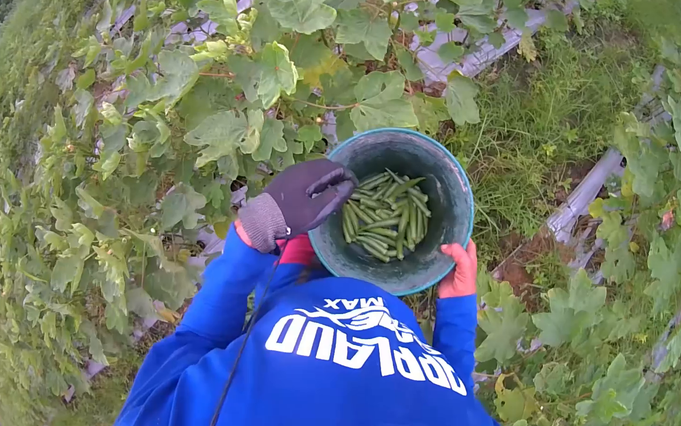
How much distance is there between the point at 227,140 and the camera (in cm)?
45.7

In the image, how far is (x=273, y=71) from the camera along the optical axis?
1.281 feet

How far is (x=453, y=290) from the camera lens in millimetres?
460

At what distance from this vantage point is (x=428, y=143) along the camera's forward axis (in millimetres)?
496

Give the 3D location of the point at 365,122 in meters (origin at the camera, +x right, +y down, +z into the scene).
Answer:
(0.052, -0.191, 0.590)

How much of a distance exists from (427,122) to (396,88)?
0.259 meters

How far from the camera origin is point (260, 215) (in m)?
0.326

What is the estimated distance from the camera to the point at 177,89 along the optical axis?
43.5 centimetres

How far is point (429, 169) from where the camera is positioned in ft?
2.000

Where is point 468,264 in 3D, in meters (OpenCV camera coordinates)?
(0.213, 0.086, 0.443)

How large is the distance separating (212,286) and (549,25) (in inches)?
54.43

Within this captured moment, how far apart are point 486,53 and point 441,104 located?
0.757 m

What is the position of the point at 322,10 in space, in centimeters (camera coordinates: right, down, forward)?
(-2.8, -33.2, 39.2)

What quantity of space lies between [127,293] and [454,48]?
120.6cm

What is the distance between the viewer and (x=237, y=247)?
0.330 meters

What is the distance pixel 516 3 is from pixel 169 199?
1.418 metres

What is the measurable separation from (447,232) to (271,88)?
0.454 meters

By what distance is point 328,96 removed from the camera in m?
0.732
